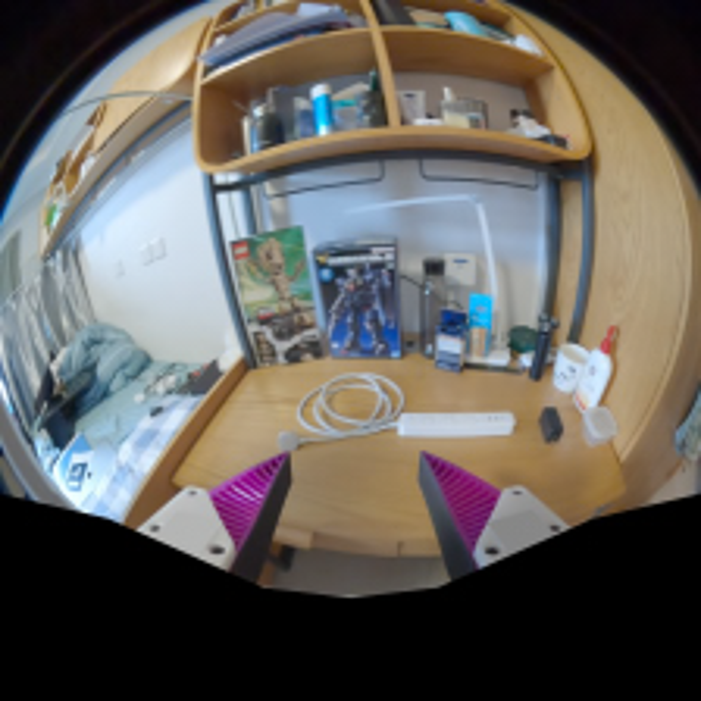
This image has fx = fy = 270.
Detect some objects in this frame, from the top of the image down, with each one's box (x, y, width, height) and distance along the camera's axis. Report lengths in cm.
- blue robot model box: [313, 238, 88, 119], 61.9 cm
- blue small box: [469, 294, 22, 63], 57.1 cm
- blue small box: [435, 310, 31, 62], 58.8 cm
- black cylindrical bottle: [529, 313, 31, 69], 48.2 cm
- white cup: [554, 344, 34, 50], 45.6 cm
- black small box: [538, 407, 25, 34], 40.7 cm
- white power strip: [397, 413, 119, 25], 47.9 cm

